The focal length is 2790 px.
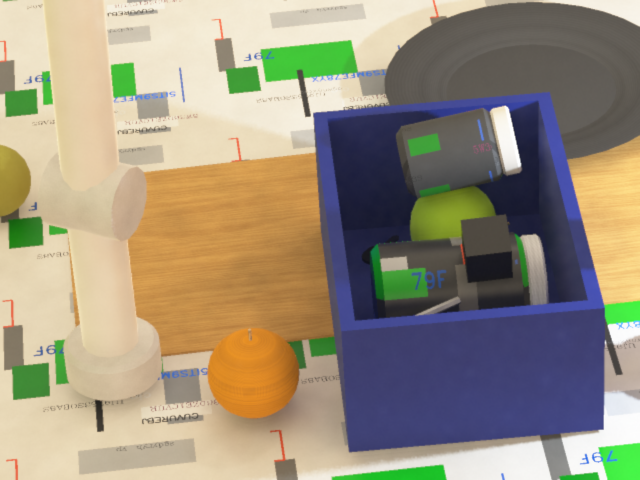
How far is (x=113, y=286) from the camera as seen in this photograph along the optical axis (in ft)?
7.192

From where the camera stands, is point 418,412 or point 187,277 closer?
point 418,412

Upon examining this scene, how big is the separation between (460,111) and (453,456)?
1.072ft

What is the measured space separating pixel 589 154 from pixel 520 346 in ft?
1.232

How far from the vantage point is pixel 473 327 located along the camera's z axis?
6.927ft

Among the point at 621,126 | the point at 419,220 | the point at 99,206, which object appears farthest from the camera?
the point at 621,126

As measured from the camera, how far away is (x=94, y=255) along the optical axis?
217.2 cm

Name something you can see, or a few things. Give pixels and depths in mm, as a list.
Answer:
- cube [486, 248]: 2182 mm
- jar [457, 151]: 2270 mm

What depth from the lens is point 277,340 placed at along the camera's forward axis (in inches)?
86.52

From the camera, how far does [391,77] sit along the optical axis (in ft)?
8.448

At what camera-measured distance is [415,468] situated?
2.159m

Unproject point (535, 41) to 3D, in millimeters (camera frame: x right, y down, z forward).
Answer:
(203, -187, 2631)

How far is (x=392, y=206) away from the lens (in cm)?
239.6

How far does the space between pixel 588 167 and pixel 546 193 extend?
139 mm

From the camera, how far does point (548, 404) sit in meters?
2.161

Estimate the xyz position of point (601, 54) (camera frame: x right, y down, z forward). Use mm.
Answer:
(262, -173, 2604)

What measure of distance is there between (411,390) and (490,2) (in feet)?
2.189

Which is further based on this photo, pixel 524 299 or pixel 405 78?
pixel 405 78
